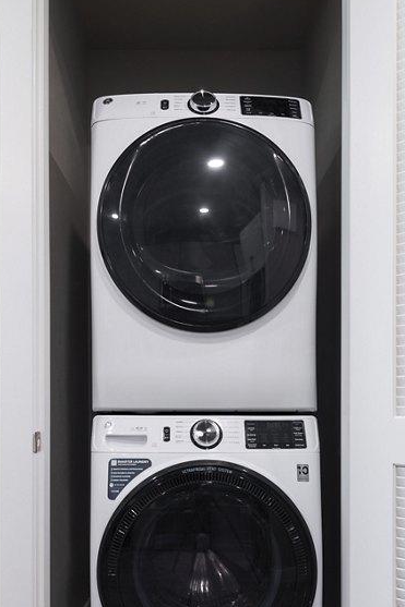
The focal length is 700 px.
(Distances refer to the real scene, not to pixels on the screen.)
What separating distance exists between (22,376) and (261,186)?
31.1 inches

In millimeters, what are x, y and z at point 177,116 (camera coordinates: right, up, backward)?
(-68, 505, -1911)

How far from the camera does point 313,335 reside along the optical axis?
75.3 inches

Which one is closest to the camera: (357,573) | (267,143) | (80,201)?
(357,573)

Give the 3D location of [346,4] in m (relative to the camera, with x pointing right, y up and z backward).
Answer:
(0.36, 0.74, -1.79)

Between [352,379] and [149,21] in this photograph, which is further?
[149,21]

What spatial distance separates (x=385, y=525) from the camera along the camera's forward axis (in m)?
1.57

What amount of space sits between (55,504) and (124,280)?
778 mm

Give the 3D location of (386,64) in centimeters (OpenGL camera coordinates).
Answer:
(42, 55, -164)

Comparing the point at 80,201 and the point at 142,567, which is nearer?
the point at 142,567

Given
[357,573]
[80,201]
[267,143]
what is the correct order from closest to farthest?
[357,573], [267,143], [80,201]

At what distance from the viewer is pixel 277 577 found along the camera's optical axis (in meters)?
1.79

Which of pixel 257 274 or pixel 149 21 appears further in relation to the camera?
pixel 149 21

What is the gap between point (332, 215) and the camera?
2.49 m

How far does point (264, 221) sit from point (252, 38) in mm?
1364

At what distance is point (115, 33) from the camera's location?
2881mm

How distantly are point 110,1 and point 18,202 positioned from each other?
4.25 feet

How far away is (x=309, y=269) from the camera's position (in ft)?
6.20

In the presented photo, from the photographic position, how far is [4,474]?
1.63m

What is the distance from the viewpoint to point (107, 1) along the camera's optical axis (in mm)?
2624

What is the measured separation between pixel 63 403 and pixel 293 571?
0.93 meters

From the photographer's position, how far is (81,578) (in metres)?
2.62

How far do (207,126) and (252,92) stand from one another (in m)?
1.21
